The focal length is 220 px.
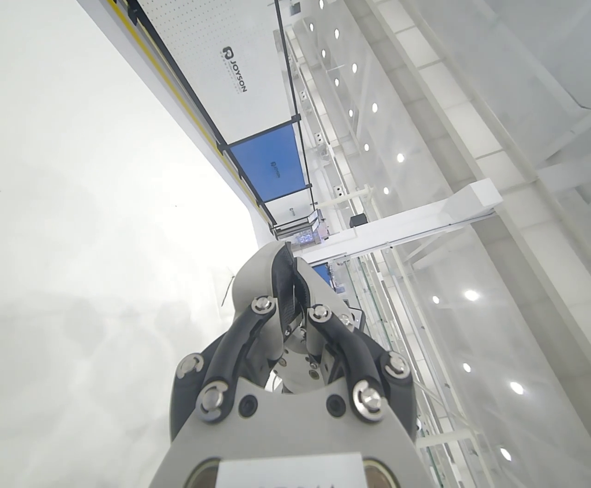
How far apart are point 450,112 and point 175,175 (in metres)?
3.337

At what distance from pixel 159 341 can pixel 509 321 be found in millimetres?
3655

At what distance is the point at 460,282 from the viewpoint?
314.0 centimetres

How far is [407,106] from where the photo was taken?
3.150 m

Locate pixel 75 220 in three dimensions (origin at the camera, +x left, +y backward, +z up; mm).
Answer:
(195, -187, 32)

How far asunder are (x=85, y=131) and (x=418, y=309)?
506.2cm

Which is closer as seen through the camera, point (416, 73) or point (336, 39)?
point (416, 73)

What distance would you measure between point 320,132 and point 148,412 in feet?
17.406

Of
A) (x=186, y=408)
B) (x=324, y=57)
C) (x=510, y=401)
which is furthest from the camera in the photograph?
(x=324, y=57)

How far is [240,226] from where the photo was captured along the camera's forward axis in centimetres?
66.1

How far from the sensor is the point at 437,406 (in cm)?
419.1

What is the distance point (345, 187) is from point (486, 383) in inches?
164.05

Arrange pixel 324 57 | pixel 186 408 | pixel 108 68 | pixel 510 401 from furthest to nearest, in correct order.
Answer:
pixel 324 57, pixel 510 401, pixel 108 68, pixel 186 408

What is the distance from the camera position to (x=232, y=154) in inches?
99.40

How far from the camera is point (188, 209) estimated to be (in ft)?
1.269

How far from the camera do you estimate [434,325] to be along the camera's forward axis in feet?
13.113

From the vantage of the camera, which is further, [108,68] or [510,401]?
[510,401]

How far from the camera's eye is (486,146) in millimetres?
2261

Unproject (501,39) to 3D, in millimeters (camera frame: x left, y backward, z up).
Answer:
(-2074, -1861, 2117)

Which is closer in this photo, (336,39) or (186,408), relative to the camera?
(186,408)

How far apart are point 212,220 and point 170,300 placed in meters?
0.237

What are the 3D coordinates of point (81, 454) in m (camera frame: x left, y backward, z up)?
(0.149, -0.138, -0.142)

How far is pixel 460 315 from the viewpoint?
328.5 cm
